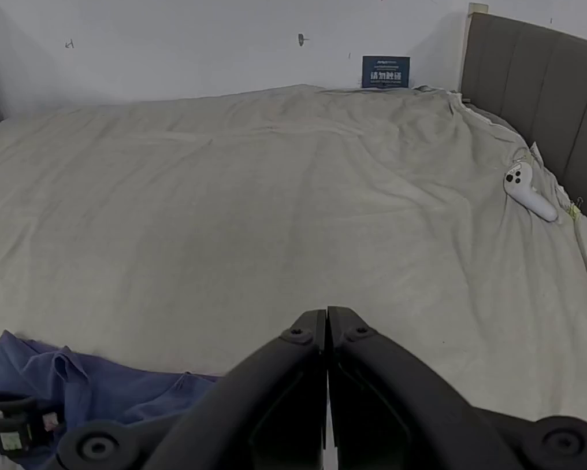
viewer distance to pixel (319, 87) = 1.075m
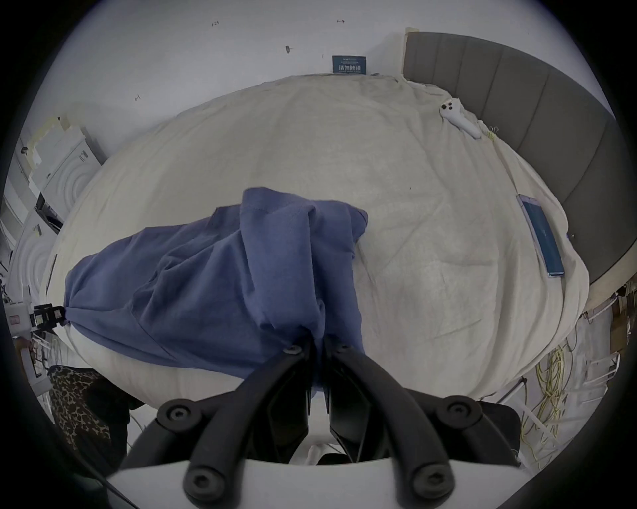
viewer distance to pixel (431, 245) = 0.168m
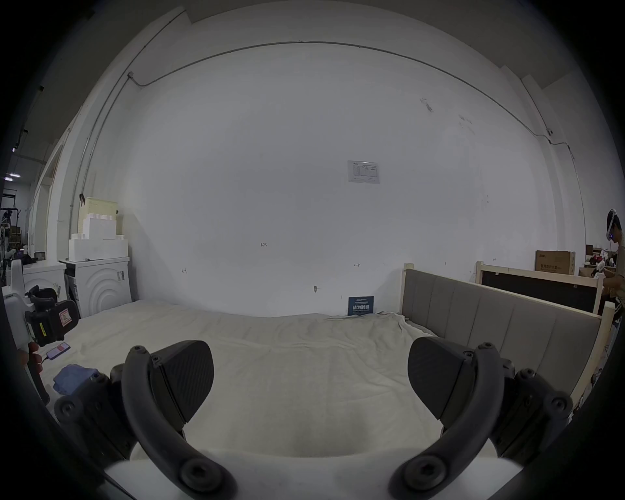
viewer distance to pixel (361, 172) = 1.177m
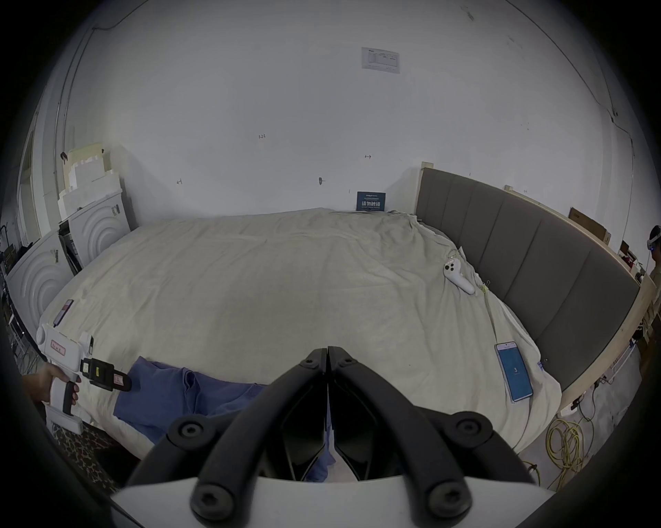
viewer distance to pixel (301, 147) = 0.968m
